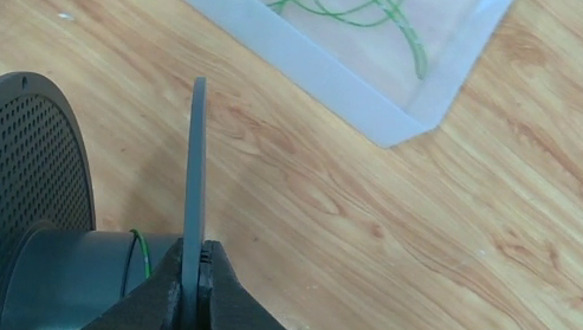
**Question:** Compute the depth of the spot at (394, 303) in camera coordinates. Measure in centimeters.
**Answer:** 36cm

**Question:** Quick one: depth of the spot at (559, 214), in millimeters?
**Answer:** 414mm

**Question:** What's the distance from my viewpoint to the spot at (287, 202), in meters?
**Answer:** 0.35m

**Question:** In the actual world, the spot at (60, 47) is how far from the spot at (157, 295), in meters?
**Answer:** 0.28m

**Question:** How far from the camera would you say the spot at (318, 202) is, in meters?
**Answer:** 0.36m

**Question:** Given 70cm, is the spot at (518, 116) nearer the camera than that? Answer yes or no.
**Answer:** yes

